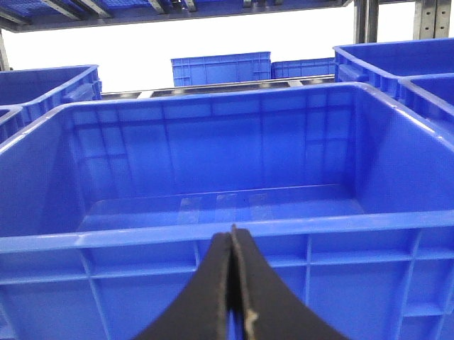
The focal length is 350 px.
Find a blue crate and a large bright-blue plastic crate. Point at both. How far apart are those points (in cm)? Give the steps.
Blue crate: pixel (246, 66), depth ~ 151.6 cm
Large bright-blue plastic crate: pixel (118, 190), depth ~ 54.9 cm
Gap across the image ~ 52.7 cm
Depth gap = 151.6 - 54.9 = 96.7 cm
Straight-line distance = sqrt(gap across the image**2 + depth gap**2) = sqrt(52.7**2 + 96.7**2) = 110.1 cm
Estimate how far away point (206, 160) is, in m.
0.528
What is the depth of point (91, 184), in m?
0.537
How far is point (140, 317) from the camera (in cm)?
23.7
